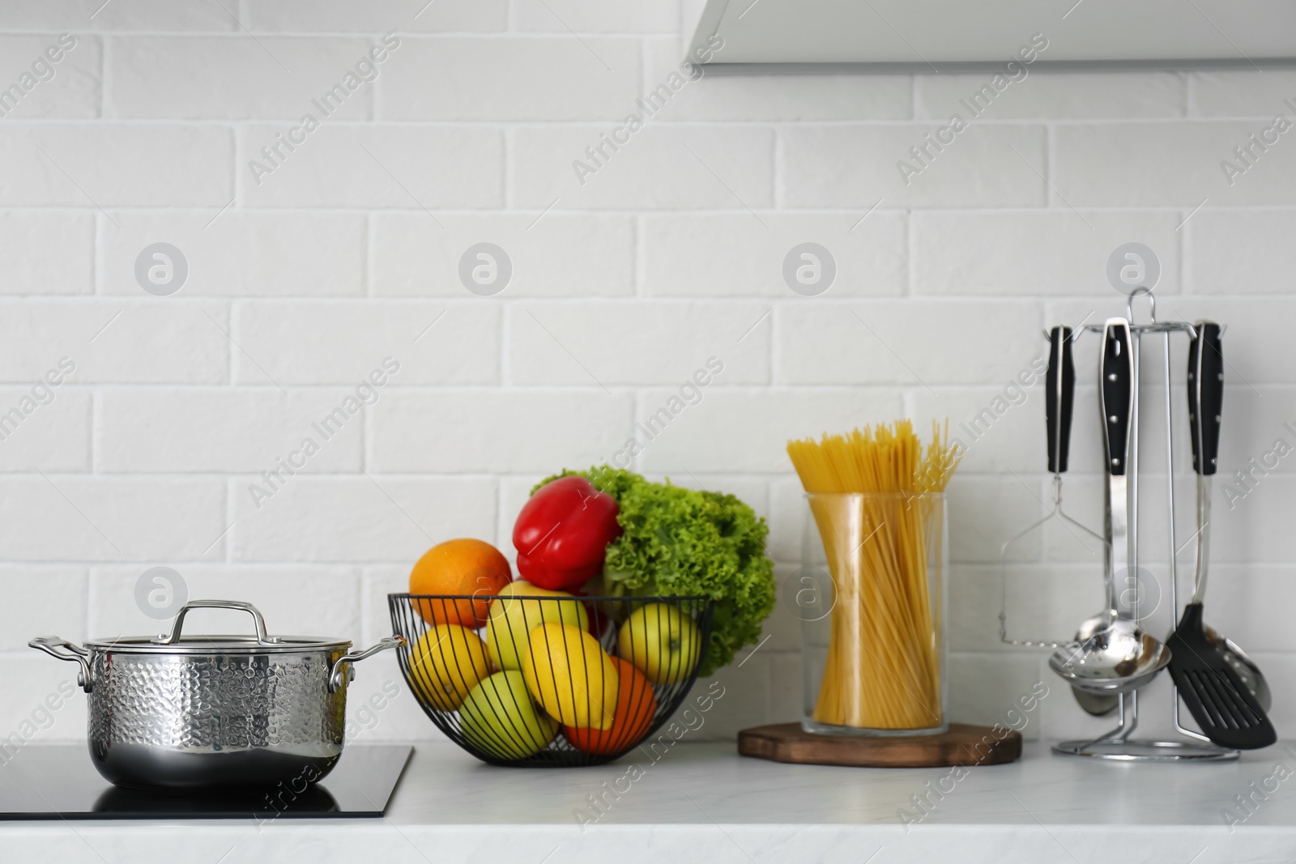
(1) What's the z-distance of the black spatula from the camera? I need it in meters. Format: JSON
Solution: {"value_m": 1.60}
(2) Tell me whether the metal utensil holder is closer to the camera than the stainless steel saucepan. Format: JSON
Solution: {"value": false}
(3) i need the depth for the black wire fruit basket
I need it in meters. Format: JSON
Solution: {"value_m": 1.42}
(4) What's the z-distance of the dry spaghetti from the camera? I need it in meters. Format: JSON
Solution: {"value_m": 1.52}
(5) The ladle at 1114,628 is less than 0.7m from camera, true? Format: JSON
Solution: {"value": false}
